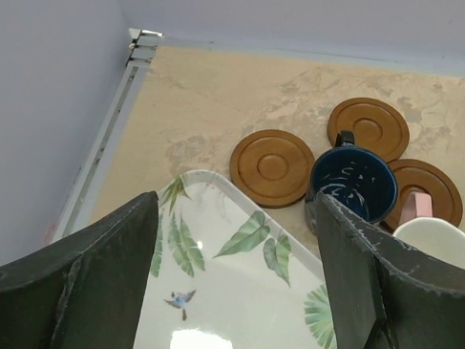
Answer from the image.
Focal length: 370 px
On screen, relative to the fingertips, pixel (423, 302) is lower.
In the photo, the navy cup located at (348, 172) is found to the right of the gripper.
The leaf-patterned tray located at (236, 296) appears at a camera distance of 0.39 m.
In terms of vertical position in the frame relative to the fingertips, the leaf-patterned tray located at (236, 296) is further down.
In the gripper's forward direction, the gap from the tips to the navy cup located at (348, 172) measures 0.17 m.
